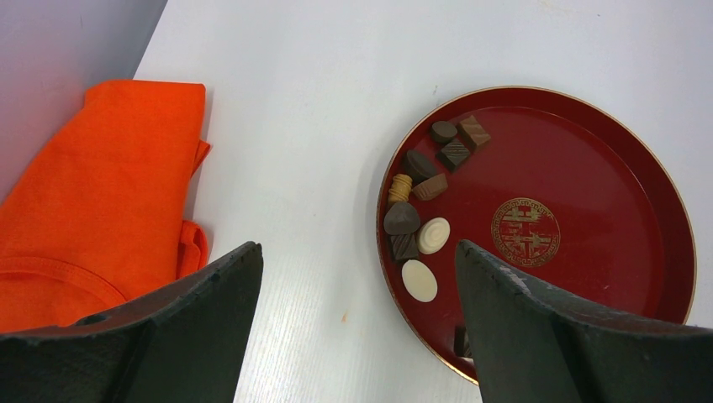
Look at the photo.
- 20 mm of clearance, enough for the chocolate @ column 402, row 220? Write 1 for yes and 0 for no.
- 0
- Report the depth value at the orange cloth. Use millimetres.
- 324 mm
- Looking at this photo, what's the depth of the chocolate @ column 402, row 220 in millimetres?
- 337 mm
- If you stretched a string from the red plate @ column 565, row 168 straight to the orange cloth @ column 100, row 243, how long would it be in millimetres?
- 460 mm
